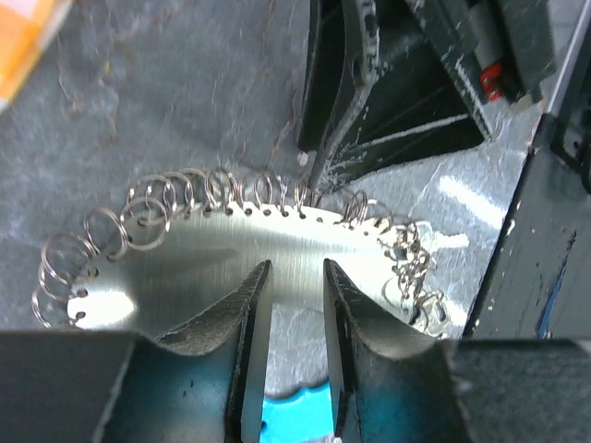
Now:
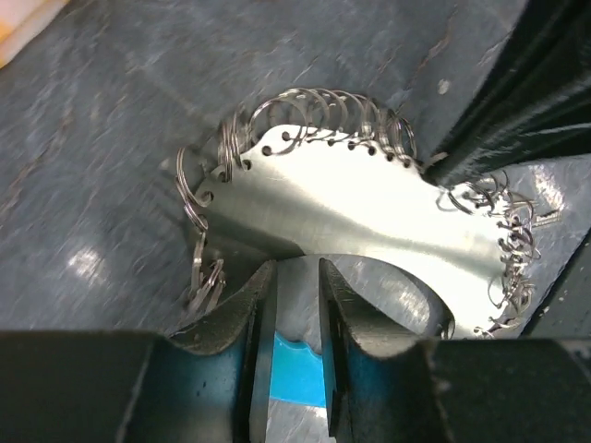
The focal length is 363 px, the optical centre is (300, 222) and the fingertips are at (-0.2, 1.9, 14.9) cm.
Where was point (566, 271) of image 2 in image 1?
[487, 281]
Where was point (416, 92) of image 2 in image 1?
[279, 168]
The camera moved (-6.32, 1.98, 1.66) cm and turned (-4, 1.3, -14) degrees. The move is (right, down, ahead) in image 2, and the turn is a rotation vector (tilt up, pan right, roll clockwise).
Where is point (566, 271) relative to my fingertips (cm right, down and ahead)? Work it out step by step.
Match in image 1: (487, 281)
Lens distortion: small
Corrected for the turn = (487, 281) rotated by (4, -1.3, 14) degrees = (458, 296)
Parallax in x = 458 - 566 = -108 px
Pixels from centre = 458 - 300 = 158 px
Depth = (focal length * move right - pixels from centre * move ahead) / parallax = (363 * (-6.32) - 158 * 1.66) / (-108) = (-2294.16 - 262.28) / (-108) = -2556.44 / (-108) = 23.7 cm
Right of the camera ≈ 17.6 cm
Down from the camera ≈ 3.3 cm
Offset = (right, down, depth) - fingertips = (17.6, 3.3, 23.7) - (-0.2, 1.9, 14.9) = (17.8, 1.4, 8.8) cm
Between the fingers? no
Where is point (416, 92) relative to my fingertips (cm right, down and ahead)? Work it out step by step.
Match in image 1: (279, 168)
Lens distortion: small
Corrected for the turn = (279, 168) rotated by (4, -1.3, 14) degrees = (287, 137)
Parallax in x = 287 - 416 = -129 px
Pixels from centre = 287 - 300 = -13 px
Depth = (focal length * move right - pixels from centre * move ahead) / parallax = (363 * (-6.32) - (-13) * 1.66) / (-129) = (-2294.16 - (-21.58)) / (-129) = -2272.58 / (-129) = 17.6 cm
Right of the camera = (x - centre x) * depth / focal length = (416 - 300) * 17.6 / 363 = 5.6 cm
Down from the camera = (y - centre y) * depth / focal length = (92 - 222) * 17.6 / 363 = -6.3 cm
Offset = (right, down, depth) - fingertips = (5.6, -6.3, 17.6) - (-0.2, 1.9, 14.9) = (5.8, -8.2, 2.7) cm
Between the fingers? no
